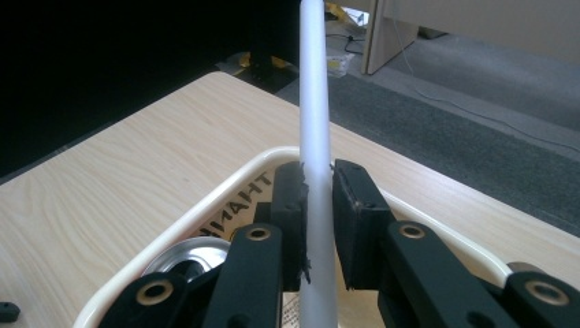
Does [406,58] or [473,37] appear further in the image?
[406,58]

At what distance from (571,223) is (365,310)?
3.908ft

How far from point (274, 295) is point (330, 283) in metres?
0.04

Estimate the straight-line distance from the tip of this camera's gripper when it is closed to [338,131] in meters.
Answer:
0.33

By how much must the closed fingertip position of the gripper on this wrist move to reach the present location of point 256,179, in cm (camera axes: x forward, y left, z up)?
(8.2, 3.0, -0.4)

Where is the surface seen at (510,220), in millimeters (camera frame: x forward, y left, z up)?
(318, -239, -62)

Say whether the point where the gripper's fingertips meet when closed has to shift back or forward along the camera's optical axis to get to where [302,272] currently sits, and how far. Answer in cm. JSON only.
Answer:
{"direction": "back", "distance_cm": 2.7}

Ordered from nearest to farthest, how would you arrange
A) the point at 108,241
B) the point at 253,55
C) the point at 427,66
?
the point at 108,241 < the point at 253,55 < the point at 427,66

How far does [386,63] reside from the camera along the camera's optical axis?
1756mm

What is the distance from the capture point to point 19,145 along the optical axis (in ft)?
2.29

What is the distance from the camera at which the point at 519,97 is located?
148.9cm

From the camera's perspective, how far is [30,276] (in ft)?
0.99

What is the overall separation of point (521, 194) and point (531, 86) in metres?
0.78

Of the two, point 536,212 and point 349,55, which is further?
point 349,55

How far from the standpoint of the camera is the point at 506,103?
57.52 inches

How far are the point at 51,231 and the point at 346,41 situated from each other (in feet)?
6.33

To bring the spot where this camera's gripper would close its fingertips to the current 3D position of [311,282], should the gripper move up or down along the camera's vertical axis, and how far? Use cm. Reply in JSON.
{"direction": "down", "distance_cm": 2.7}

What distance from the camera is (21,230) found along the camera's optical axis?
34.0cm

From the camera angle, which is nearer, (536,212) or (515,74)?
(536,212)

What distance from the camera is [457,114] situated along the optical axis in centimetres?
142.7

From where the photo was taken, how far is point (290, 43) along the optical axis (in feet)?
4.85

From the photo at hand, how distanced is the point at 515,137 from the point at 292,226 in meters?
1.58

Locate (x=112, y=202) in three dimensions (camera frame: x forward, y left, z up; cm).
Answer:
(36.1, 21.5, -4.8)

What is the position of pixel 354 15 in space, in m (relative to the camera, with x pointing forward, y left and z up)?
(2.078, -0.460, 1.040)

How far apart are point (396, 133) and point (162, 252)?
4.395 ft

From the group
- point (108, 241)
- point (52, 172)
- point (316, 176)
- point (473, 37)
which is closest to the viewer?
point (316, 176)

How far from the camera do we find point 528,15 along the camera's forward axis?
3.646 feet
